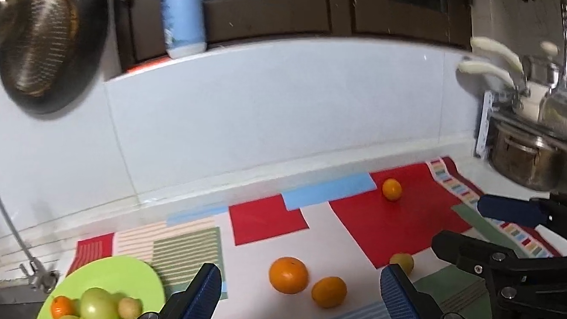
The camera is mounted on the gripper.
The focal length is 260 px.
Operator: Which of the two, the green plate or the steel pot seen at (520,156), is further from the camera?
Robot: The steel pot.
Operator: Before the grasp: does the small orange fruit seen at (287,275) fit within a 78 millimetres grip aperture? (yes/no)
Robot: Yes.
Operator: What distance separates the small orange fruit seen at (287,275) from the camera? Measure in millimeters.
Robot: 255 millimetres.
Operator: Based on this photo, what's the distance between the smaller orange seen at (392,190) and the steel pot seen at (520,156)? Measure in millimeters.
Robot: 315 millimetres.
